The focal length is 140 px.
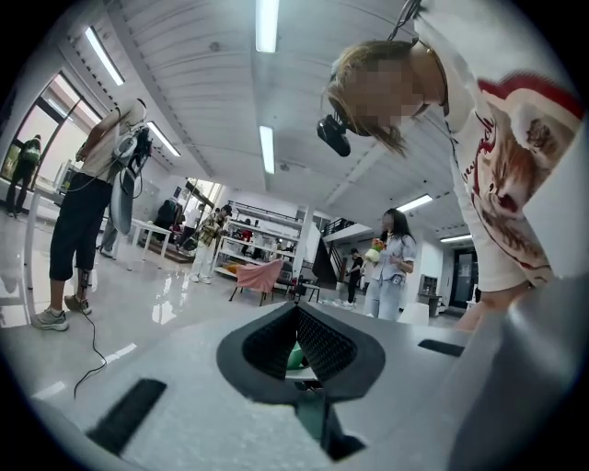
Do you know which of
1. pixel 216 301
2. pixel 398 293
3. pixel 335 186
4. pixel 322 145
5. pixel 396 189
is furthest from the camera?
pixel 335 186

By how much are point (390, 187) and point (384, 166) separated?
68.7 cm

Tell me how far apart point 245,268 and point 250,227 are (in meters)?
1.59

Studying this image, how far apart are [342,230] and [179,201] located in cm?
727.8

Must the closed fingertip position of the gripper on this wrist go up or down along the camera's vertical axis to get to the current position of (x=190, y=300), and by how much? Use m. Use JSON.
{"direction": "down", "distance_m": 0.843}

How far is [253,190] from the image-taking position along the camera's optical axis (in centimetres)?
436.1

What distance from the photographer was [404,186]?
2.46 meters

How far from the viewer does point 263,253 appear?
4.42m

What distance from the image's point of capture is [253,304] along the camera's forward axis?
219.3 centimetres

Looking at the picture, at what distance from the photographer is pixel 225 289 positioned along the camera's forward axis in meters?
2.51

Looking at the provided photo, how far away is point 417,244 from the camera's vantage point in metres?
3.74

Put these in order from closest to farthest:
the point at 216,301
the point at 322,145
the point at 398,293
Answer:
1. the point at 398,293
2. the point at 216,301
3. the point at 322,145

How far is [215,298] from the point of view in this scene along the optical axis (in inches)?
76.28

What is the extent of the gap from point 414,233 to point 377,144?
12.209ft

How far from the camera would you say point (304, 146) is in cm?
235.1

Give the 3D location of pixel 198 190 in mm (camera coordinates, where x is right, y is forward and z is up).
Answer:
(-4427, 5486, 2037)

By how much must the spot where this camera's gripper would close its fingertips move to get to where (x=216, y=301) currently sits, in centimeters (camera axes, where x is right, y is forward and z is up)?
(-120.2, 174.0, -96.3)

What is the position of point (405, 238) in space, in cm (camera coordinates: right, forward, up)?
(103.4, 110.2, -3.4)

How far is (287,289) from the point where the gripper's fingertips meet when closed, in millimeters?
3486

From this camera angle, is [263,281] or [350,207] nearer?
[263,281]

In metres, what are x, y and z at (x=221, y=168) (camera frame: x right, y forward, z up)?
(-2.208, 3.670, 2.000)

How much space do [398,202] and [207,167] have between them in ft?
18.32

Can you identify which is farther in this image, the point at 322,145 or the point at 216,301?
the point at 322,145

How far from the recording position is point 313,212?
13.888ft

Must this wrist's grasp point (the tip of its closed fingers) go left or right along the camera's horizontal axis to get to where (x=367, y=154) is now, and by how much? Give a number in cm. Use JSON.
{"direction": "right", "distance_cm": 126.1}

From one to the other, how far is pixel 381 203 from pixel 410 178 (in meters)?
1.26
